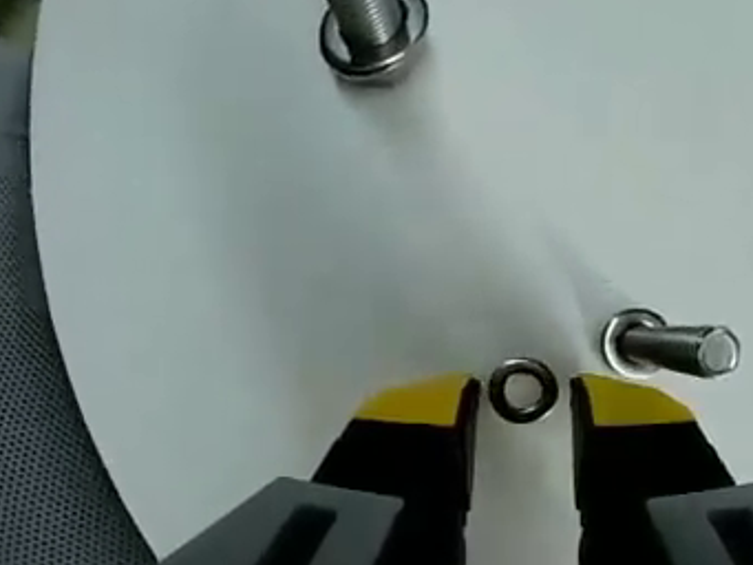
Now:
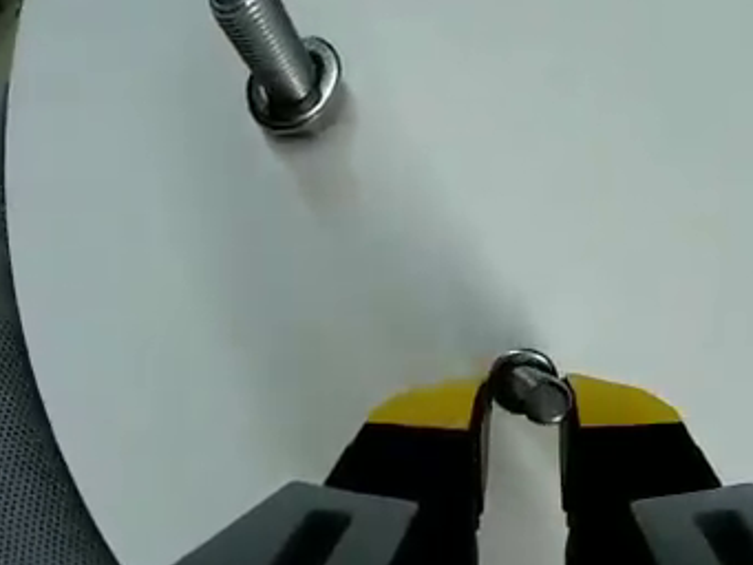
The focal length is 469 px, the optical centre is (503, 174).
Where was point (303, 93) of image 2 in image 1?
[386, 38]
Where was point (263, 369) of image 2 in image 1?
[337, 345]
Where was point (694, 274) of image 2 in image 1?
out of view
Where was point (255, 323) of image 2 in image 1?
[327, 293]
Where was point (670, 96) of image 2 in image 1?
out of view
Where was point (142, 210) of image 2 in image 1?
[189, 173]
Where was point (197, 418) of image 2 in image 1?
[256, 403]
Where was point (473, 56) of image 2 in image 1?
[560, 7]
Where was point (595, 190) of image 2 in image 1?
[693, 146]
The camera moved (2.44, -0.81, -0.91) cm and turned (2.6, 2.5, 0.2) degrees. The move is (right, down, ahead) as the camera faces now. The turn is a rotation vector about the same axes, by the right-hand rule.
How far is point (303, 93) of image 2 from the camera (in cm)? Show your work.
Match in image 1: (386, 38)
Lens distortion: too large to triangulate
Estimated depth ≈ 14.3 cm
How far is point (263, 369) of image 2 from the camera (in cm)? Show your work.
Match in image 1: (337, 345)
Lens distortion: too large to triangulate
Estimated depth ≈ 12.8 cm
